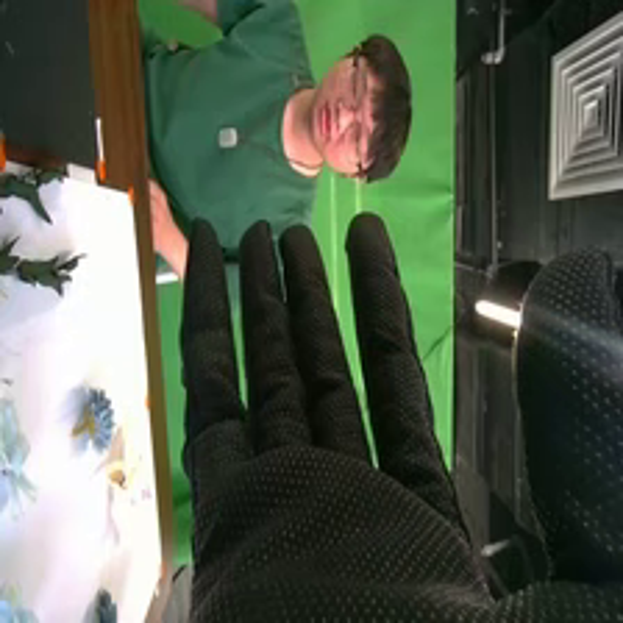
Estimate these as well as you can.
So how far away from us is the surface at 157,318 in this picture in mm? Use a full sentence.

The image puts the surface at 157,318 at a depth of 452 mm.

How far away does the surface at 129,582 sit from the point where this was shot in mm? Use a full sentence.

The camera is separated from the surface at 129,582 by 336 mm.

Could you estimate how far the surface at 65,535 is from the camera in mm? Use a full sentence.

Seen from the camera, the surface at 65,535 lies at a depth of 248 mm.

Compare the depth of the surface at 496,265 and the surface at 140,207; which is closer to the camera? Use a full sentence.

Between the surface at 496,265 and the surface at 140,207, the lens is nearest to the surface at 140,207.

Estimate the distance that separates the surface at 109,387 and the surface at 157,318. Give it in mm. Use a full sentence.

The segment joining the surface at 109,387 and the surface at 157,318 has a length of 139 mm.

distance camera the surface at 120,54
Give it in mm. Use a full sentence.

The distance from the camera to the surface at 120,54 is 380 mm.

